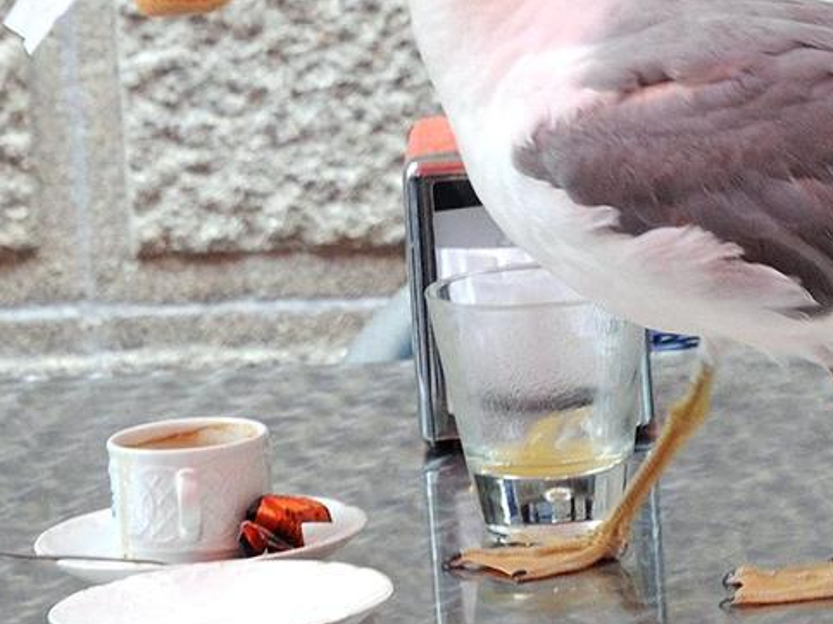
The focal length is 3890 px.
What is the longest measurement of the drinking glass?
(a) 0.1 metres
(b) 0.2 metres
(a)
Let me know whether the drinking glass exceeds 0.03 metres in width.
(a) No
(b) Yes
(b)
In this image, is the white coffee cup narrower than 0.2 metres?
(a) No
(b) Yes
(b)
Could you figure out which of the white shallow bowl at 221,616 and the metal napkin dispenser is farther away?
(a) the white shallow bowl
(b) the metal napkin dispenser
(b)
